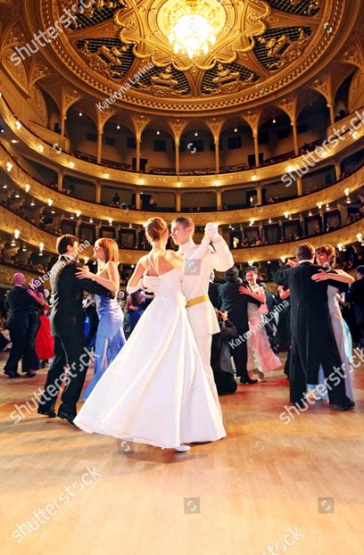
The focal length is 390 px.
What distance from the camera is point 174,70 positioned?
24335 mm

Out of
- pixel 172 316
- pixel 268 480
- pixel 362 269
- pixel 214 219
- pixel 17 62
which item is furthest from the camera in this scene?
pixel 214 219

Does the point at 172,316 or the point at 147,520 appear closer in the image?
the point at 147,520

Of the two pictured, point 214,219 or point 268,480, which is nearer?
point 268,480

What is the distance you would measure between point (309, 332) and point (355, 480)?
2.24 m

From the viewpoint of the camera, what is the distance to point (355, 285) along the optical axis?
24.0 ft

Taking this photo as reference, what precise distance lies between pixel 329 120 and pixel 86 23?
1657 cm

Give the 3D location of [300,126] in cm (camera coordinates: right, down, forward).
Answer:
(857, -1096, 2808)

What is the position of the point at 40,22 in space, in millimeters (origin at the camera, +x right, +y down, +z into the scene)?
(-6993, -12606, 19437)

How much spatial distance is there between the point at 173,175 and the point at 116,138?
591 centimetres

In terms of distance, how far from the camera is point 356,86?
2370 cm

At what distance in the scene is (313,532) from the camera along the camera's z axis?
1599 mm

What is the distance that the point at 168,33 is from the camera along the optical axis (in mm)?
21280

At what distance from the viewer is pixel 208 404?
2.93 meters

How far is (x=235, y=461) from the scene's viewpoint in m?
2.52

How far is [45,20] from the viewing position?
63.6 feet

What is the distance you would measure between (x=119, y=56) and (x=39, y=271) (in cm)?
1414

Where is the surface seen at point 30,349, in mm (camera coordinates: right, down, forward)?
(-2991, 1422, 7717)

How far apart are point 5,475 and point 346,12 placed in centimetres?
2344

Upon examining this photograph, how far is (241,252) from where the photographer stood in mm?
25050

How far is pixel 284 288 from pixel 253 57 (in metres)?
22.2

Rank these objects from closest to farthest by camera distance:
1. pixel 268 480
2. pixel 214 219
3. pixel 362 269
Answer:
pixel 268 480 < pixel 362 269 < pixel 214 219

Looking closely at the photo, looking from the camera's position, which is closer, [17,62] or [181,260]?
[181,260]
